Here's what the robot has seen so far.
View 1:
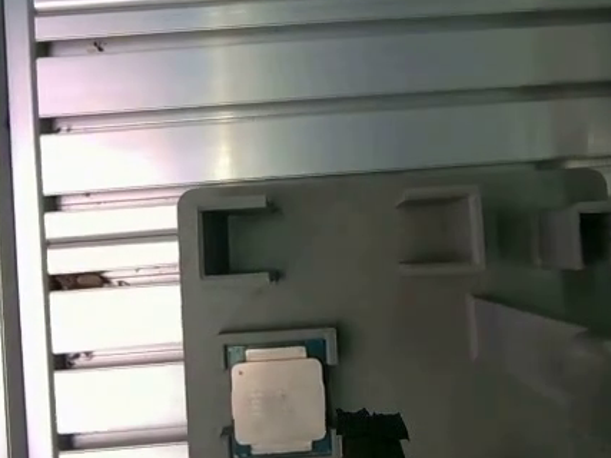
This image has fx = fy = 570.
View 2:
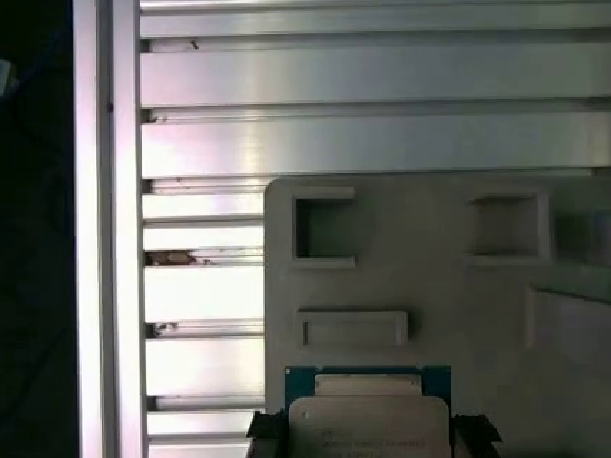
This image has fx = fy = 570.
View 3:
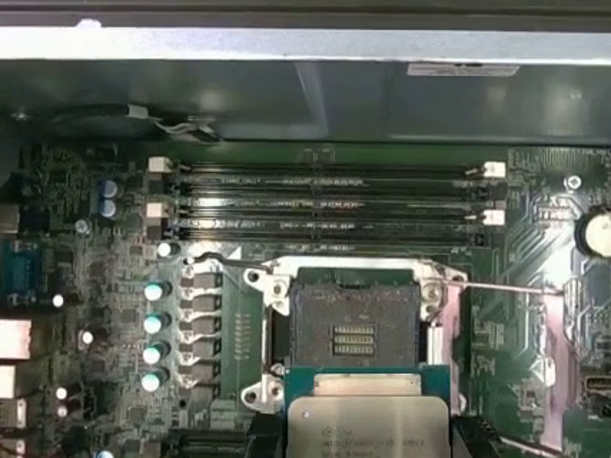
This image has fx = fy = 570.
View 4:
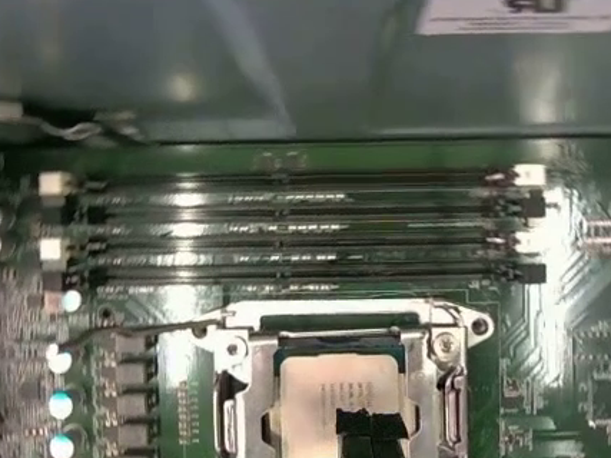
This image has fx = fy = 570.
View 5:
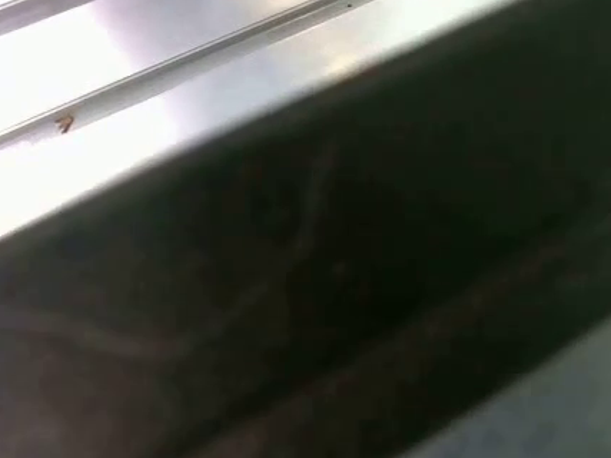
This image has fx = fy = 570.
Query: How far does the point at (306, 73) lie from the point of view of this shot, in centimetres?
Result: Roughly 20.2 centimeters.
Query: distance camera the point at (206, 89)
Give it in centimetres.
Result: Roughly 19.9 centimeters.
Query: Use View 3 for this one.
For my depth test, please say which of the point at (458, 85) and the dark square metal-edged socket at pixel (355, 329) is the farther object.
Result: The dark square metal-edged socket at pixel (355, 329).
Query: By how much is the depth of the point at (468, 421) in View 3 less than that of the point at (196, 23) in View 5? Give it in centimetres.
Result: 6.0 centimeters.
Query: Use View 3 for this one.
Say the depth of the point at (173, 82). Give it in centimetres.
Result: Roughly 18.9 centimeters.
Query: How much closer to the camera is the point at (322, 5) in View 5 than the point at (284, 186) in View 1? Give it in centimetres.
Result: 7.5 centimeters.
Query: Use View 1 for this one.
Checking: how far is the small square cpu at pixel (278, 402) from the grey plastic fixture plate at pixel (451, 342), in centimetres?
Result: Roughly 9.0 centimeters.
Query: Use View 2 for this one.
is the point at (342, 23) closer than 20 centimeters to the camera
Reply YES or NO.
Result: NO.
